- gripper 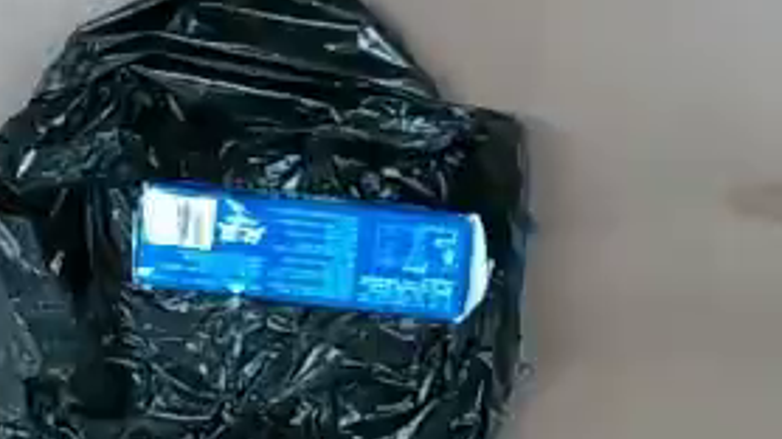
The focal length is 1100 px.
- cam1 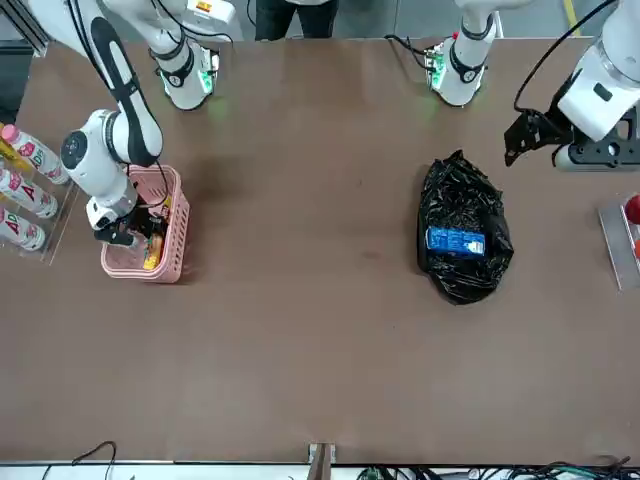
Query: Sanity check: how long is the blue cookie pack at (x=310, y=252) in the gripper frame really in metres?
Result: 0.187 m
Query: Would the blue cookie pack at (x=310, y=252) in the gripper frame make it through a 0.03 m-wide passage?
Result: no
